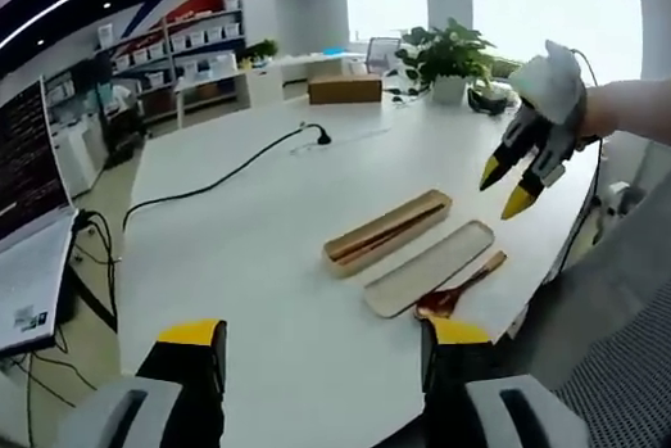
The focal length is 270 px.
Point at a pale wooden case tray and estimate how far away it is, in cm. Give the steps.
Position in the image: (385, 231)
Endpoints: (381, 217), (397, 248)
Size in pixels = sqrt((397 - 381)**2 + (248 - 217)**2) = 35 px
True size ~ 5.2 cm
Distance = focal length * true size / size in pixels = 270 * 5.2 / 35 = 40.1 cm
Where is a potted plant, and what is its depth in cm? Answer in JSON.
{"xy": [447, 54], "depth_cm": 86.8}
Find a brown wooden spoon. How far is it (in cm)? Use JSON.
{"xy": [457, 290], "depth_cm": 30.2}
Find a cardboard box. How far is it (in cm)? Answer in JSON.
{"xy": [344, 89], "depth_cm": 99.3}
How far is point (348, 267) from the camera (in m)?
0.348
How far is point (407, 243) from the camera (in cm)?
38.3
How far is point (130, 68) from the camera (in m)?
3.793
